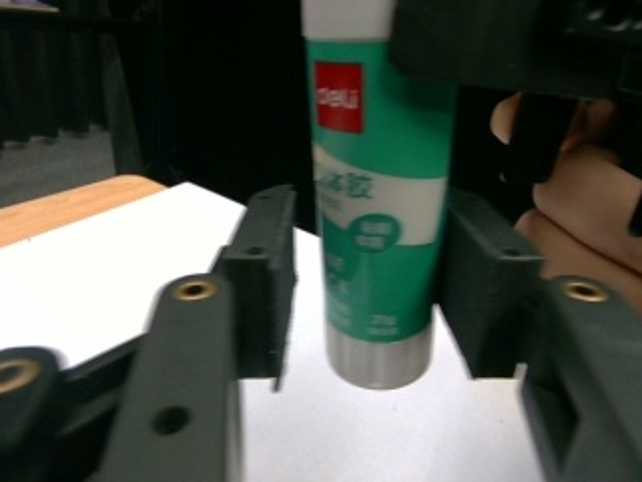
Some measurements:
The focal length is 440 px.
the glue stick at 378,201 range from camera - 84 mm
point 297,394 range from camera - 286 mm
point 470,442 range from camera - 272 mm
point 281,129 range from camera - 1157 mm
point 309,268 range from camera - 426 mm
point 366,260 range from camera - 91 mm
